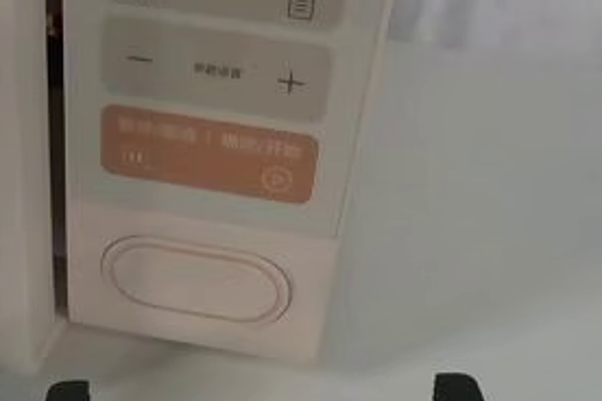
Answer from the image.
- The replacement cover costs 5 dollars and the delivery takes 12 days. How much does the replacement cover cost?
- The replacement cover costs 5 dollars.
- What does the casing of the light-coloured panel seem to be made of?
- It seems to be made of plastic.
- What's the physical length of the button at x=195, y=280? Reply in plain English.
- About 57 mm, I think.
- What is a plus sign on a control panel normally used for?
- It is normally used to increase a setting.
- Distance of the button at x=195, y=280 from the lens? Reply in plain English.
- 261 mm or so.
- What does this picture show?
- It shows a pale control panel with plus and minus markings, an orange section and a rounded oblong button, with two dark gripper tips at the bottom edge.
